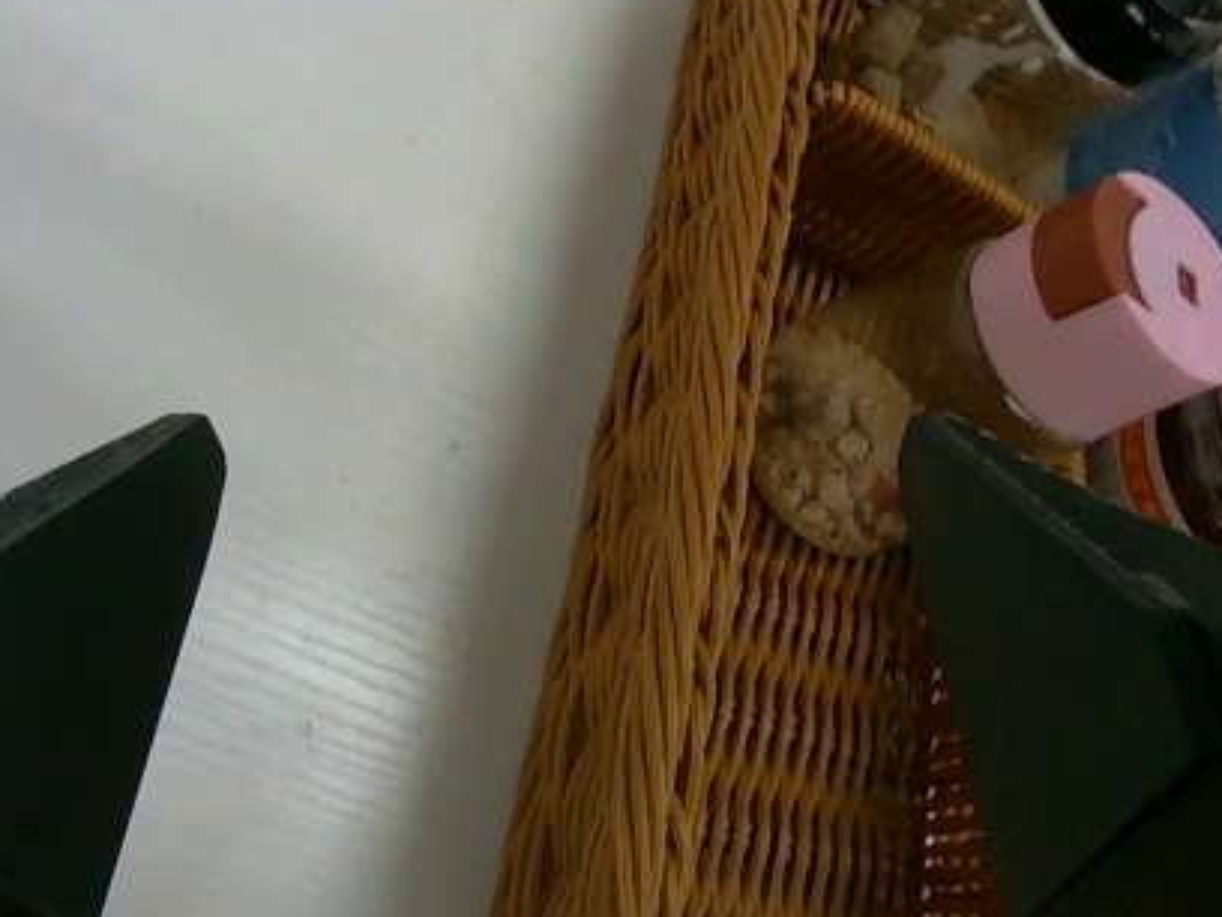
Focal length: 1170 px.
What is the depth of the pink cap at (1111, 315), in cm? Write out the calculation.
Actual size ≈ 4.4 cm
Edges: (1057, 207), (1158, 408)
Size in pixels = √((1158 − 1057)² + (408 − 207)²) = 225 px
Depth = focal length × actual size / size in pixels = 1170 × 4.4 / 225 = 22.9 cm
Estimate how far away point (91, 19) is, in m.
0.26
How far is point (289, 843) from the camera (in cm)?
21.6
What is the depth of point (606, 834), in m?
0.19
